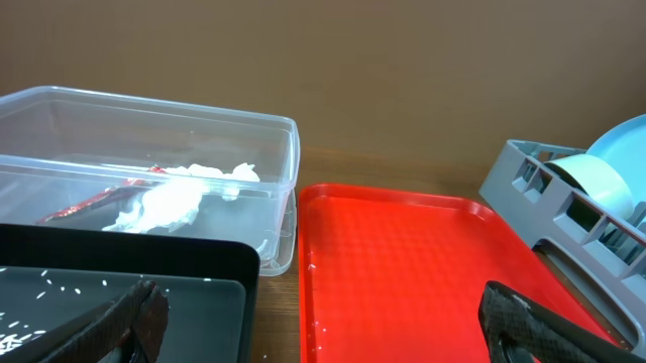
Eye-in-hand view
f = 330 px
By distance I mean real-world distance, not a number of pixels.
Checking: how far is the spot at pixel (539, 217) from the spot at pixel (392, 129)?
The Euclidean distance from the spot at pixel (539, 217) to the spot at pixel (392, 129) measures 0.288 m.

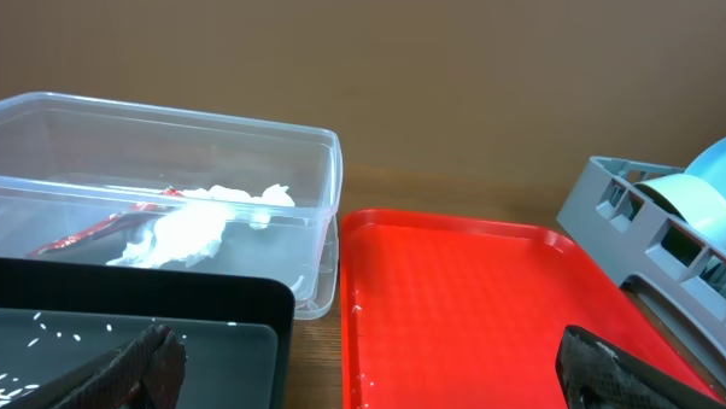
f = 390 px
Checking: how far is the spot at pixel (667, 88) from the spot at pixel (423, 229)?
The Euclidean distance from the spot at pixel (667, 88) to the spot at pixel (423, 229) measures 0.478 m.

